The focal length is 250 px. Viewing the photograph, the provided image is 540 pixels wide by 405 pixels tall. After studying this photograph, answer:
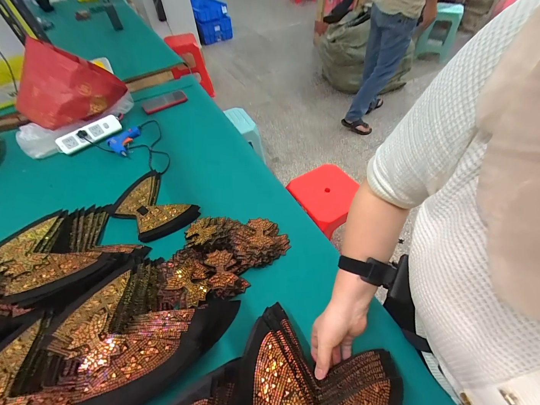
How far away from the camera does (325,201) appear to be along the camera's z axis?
1009 mm

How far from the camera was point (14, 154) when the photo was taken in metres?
0.795

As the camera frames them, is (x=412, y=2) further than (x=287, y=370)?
Yes

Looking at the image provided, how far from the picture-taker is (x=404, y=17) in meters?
1.390

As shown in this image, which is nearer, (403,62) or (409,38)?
(409,38)

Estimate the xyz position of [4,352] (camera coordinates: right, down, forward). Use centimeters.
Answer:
(-40.8, 23.0, 38.2)

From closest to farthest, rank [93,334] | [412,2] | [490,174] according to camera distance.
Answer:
[490,174]
[93,334]
[412,2]

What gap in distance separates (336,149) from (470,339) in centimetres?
166.6

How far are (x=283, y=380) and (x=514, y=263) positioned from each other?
0.296m

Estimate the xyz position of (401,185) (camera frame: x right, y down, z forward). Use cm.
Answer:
(15.6, -2.0, 29.7)

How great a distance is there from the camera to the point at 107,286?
0.438m

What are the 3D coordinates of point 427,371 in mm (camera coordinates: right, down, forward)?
(261, 281, 414)

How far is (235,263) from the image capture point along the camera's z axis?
1.727 feet

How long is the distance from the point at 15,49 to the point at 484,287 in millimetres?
1243

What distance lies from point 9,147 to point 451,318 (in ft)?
3.923

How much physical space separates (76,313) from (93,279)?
0.271ft

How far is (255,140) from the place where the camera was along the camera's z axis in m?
1.400

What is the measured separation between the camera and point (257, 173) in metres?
0.779

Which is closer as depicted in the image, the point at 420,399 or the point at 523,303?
the point at 523,303

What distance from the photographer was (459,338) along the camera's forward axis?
0.213 m

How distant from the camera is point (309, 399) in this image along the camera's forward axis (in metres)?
0.332

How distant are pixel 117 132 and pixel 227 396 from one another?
84.4cm

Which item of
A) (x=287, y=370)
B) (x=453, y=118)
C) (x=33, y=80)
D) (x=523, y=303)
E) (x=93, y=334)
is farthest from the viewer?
(x=33, y=80)
